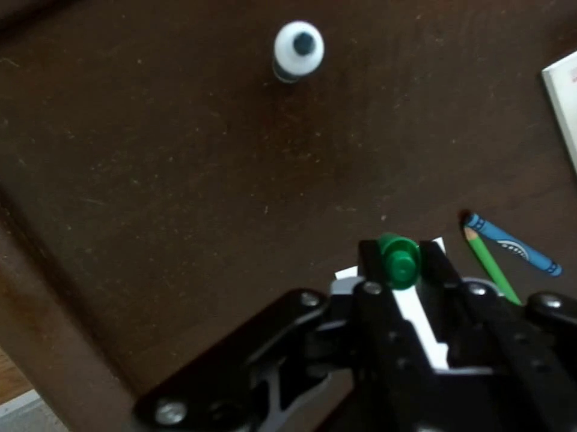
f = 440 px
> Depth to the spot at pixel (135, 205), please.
25.8 cm.
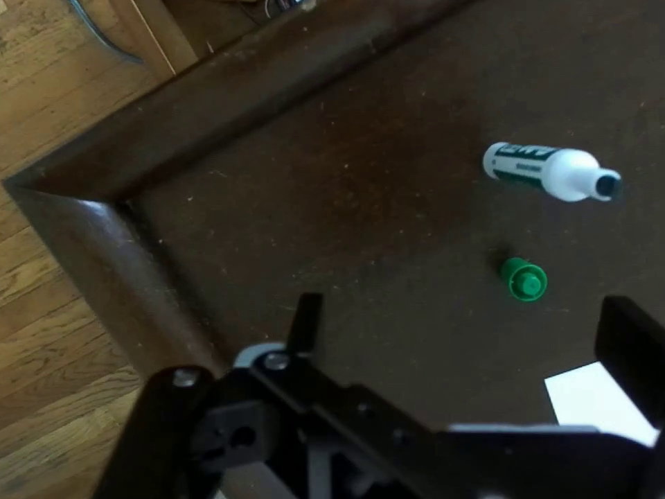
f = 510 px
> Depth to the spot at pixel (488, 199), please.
25.7 cm.
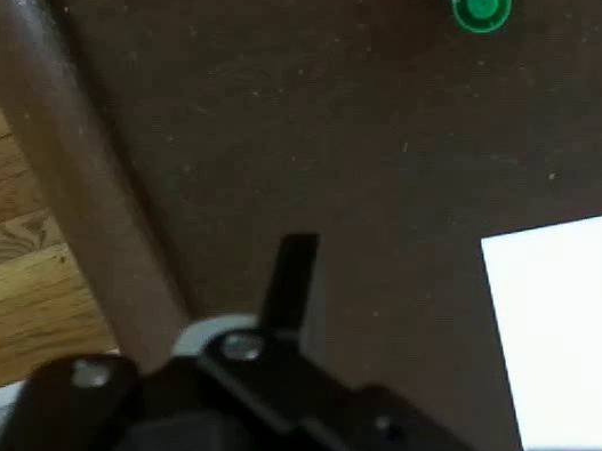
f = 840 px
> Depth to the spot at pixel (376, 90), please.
38.5 cm.
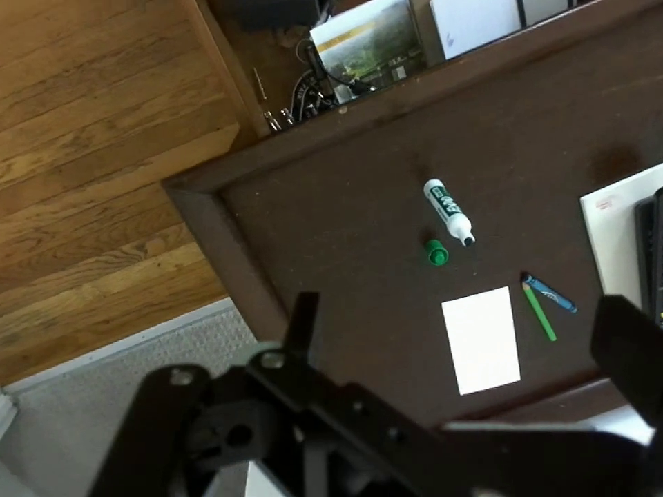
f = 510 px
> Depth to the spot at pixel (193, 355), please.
137.0 cm.
